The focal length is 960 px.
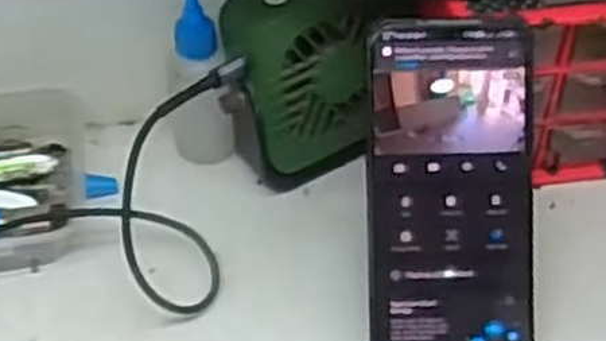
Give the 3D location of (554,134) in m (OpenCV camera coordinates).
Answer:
(0.139, -0.020, 0.530)

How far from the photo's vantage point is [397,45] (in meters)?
0.44

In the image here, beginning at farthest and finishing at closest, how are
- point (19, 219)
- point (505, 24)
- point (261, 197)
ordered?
point (261, 197), point (19, 219), point (505, 24)

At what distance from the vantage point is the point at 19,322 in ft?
1.60

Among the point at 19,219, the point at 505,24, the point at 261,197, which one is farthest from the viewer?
the point at 261,197

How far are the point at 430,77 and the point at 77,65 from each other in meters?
0.20

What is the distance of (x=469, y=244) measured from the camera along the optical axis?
0.45 metres

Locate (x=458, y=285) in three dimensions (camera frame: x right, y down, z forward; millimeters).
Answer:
(73, 54, 452)

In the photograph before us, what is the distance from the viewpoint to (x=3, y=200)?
0.50m

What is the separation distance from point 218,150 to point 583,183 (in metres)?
0.21

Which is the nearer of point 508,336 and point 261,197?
point 508,336

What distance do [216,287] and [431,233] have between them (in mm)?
114

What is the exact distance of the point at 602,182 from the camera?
0.54 meters

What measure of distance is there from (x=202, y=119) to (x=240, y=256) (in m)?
0.09

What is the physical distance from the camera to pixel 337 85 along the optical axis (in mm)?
516

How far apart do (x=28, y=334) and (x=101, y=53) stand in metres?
0.15

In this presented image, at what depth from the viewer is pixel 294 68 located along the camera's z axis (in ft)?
1.61

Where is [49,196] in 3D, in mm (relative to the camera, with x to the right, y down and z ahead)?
(-137, 14, 523)

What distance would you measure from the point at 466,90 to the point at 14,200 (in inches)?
9.42

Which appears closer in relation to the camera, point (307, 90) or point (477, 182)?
point (477, 182)

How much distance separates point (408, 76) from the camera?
0.45m

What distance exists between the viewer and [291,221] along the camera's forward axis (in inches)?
20.73
